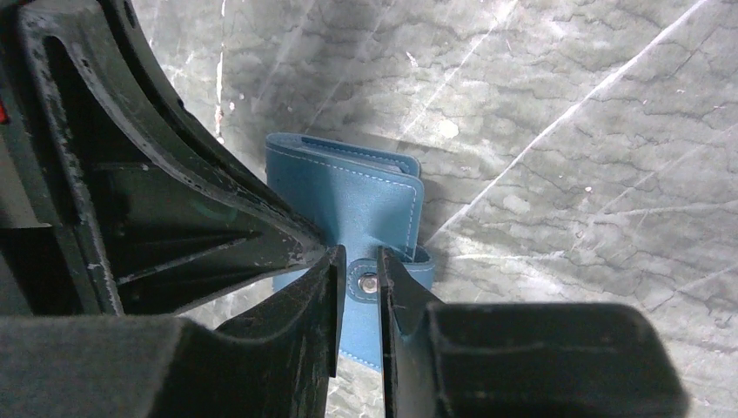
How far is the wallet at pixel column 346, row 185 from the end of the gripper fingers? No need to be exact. 3 centimeters
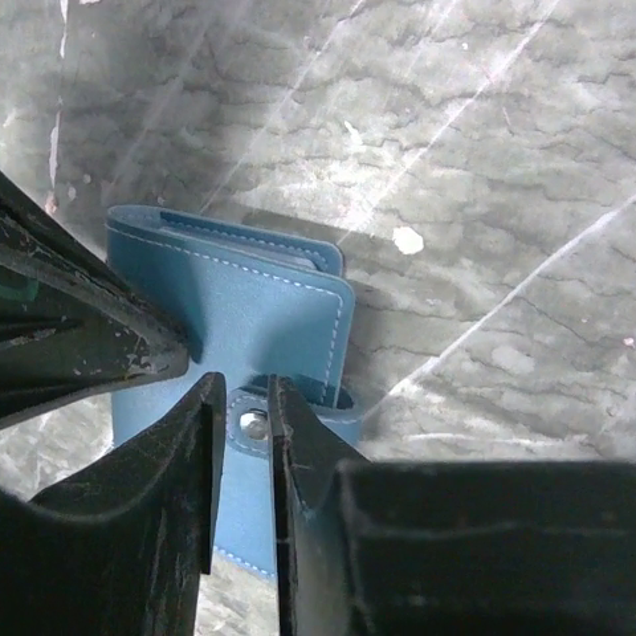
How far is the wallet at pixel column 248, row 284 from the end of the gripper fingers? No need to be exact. 3 centimeters
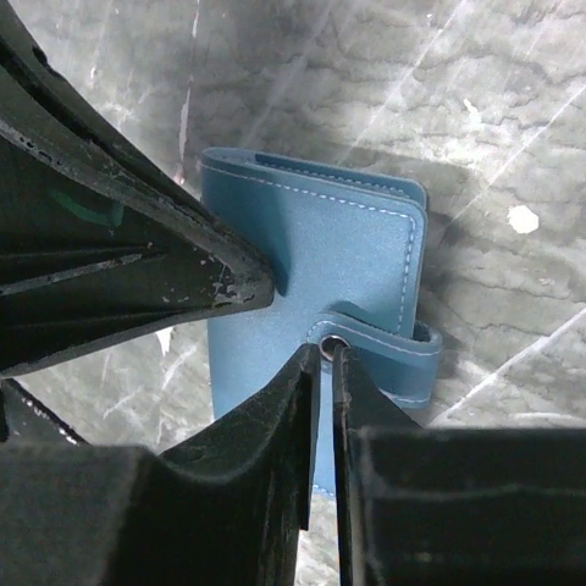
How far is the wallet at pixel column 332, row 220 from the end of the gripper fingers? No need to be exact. 4 centimeters
